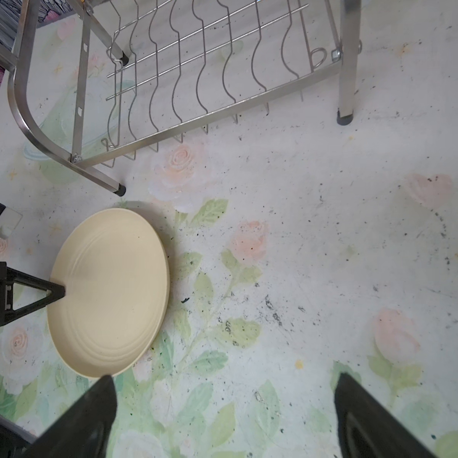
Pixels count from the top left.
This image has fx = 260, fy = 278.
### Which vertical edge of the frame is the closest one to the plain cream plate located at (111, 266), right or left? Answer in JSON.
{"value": "left"}

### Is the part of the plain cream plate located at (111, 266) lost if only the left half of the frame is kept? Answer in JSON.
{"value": "no"}

